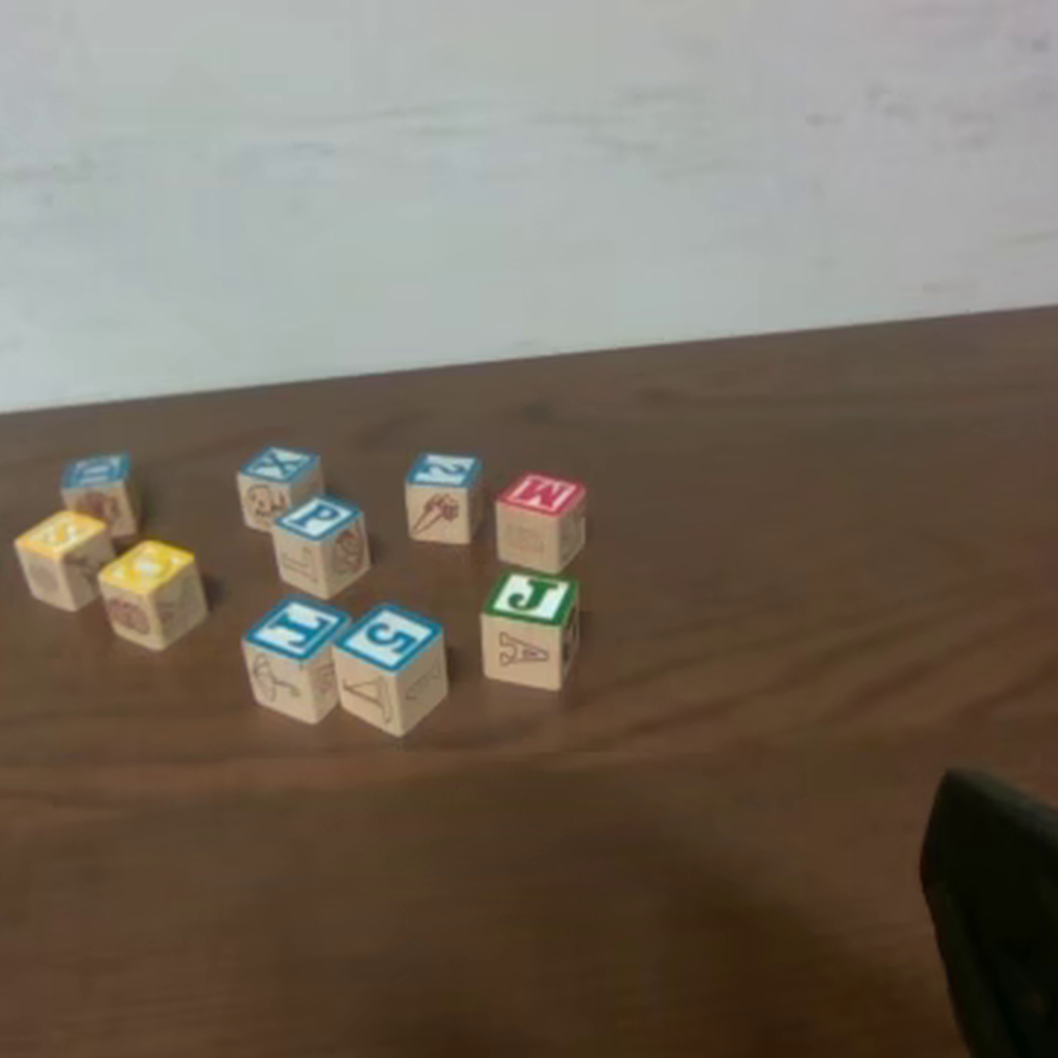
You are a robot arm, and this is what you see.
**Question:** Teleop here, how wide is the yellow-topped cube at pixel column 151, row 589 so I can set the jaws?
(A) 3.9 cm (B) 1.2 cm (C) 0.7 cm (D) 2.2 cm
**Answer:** A

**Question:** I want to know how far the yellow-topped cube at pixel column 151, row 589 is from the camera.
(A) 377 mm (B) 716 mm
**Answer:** A

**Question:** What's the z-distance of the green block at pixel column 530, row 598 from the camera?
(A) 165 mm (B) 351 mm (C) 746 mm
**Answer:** B

